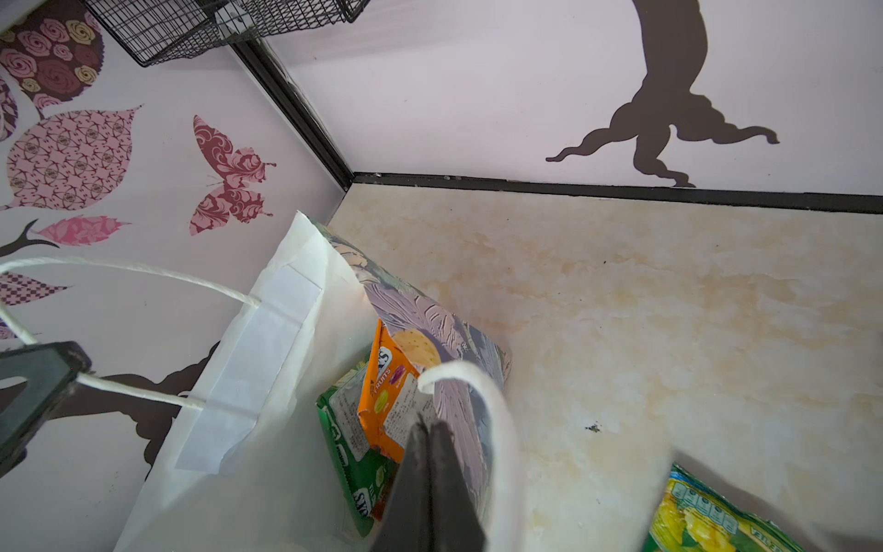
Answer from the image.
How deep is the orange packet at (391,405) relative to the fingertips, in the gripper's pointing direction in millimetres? 113 mm
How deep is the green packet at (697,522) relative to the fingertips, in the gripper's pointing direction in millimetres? 73 mm
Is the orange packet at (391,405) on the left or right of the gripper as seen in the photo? left
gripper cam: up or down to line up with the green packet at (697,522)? down
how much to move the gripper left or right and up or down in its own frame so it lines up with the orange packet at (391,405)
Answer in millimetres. left: 28 mm, down: 122 mm
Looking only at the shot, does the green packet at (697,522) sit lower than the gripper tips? yes
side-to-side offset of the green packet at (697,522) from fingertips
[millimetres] right: 222 mm
